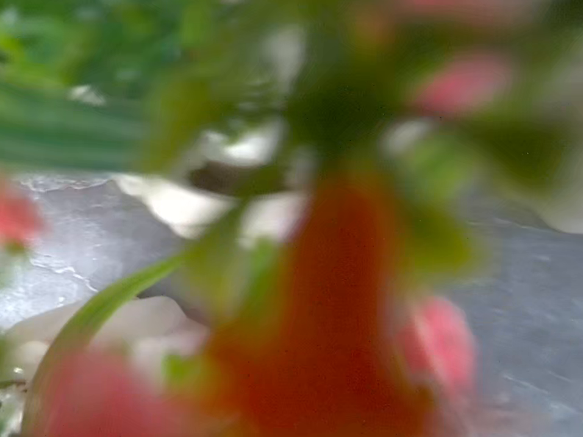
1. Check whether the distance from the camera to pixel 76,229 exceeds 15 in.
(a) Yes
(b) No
b
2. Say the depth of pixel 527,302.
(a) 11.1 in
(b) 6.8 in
b
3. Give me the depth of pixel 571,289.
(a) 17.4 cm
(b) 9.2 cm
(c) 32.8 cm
a
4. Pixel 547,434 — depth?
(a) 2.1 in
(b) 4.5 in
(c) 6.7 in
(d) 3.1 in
c
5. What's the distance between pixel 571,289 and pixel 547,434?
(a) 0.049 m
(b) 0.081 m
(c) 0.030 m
a
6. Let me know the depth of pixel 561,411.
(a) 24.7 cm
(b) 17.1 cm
b
